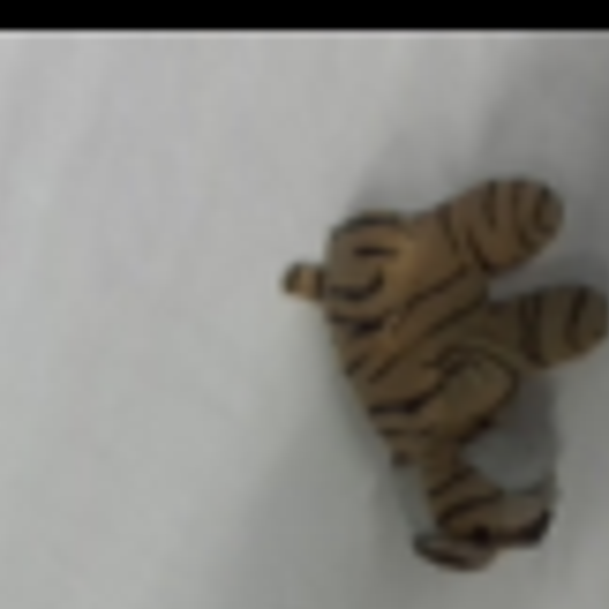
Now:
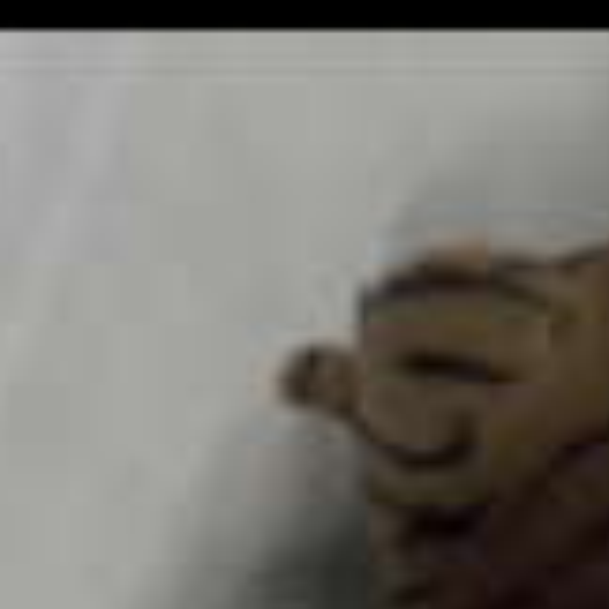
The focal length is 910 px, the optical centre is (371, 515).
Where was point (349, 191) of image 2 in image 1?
[310, 186]
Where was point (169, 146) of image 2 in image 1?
[222, 165]
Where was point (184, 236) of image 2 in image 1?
[231, 210]
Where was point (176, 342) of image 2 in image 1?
[229, 263]
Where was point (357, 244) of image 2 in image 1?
[315, 212]
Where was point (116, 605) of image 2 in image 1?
[205, 397]
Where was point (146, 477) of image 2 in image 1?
[217, 331]
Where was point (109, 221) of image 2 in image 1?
[194, 204]
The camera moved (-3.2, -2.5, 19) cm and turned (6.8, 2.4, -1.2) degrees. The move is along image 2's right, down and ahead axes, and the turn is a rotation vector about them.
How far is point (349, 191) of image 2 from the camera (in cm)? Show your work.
Match in image 1: (310, 186)
Lens distortion: small
Without the rotation = (310, 186) rotated by (-6.8, -2.4, 1.2) degrees = (280, 301)
Parallax in y = 301 − 191 = 110 px
Pixels from centre = 301 − 515 = -214 px
Depth = (focal length × move down − pixels from centre × move ahead) / parallax = (910 × (-2.5) − (-214) × 19) / 110 = (-2275 − (-4066)) / 110 = 1791 / 110 = 16.3 cm
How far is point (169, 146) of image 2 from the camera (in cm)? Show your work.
Match in image 1: (222, 165)
Lens distortion: small
Without the rotation = (222, 165) rotated by (-6.8, -2.4, 1.2) degrees = (195, 279)
Parallax in y = 279 − 146 = 133 px
Pixels from centre = 279 − 515 = -236 px
Depth = (focal length × move down − pixels from centre × move ahead) / parallax = (910 × (-2.5) − (-236) × 19) / 133 = (-2275 − (-4484)) / 133 = 2209 / 133 = 16.6 cm
